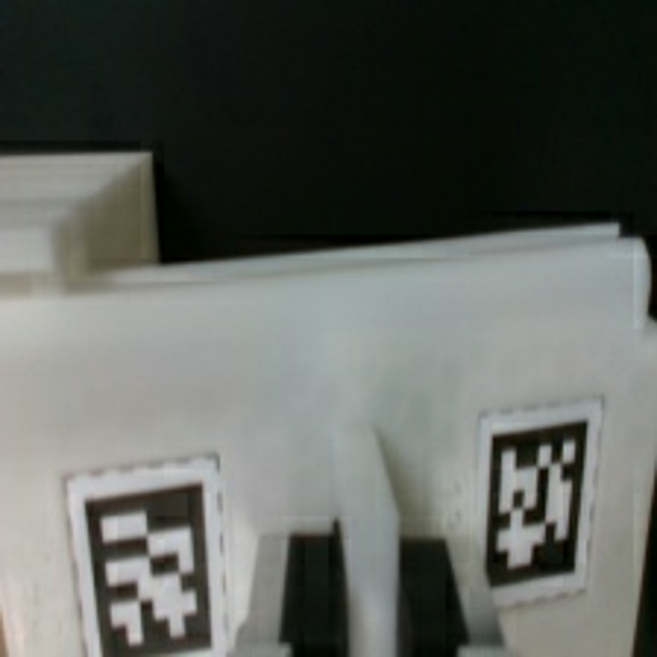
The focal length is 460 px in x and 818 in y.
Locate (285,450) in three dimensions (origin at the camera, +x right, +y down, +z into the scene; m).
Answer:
(-0.011, 0.017, 0.108)

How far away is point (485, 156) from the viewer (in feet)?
0.440

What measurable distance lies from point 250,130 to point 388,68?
3.9cm

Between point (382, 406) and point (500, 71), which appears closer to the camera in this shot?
point (382, 406)

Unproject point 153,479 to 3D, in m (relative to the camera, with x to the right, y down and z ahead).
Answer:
(-0.041, 0.020, 0.105)

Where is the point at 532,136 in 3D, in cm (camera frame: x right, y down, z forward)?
(5.7, -3.0, 13.4)

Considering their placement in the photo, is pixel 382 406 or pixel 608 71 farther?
pixel 608 71

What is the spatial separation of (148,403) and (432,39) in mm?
90

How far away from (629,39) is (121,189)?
14.0 centimetres

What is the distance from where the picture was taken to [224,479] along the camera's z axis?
0.107 meters

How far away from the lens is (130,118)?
0.124 metres

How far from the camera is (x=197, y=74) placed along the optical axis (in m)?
0.124

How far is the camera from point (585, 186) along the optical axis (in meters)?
0.138

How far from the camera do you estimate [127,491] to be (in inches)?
4.14

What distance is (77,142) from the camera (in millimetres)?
124

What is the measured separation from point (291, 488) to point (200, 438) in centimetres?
2.2

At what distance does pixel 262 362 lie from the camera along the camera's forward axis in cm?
10.3

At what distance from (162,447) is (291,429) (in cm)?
2.9

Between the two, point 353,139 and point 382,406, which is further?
point 353,139

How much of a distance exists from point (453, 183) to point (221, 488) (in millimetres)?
80

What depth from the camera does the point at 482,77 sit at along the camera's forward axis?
130mm
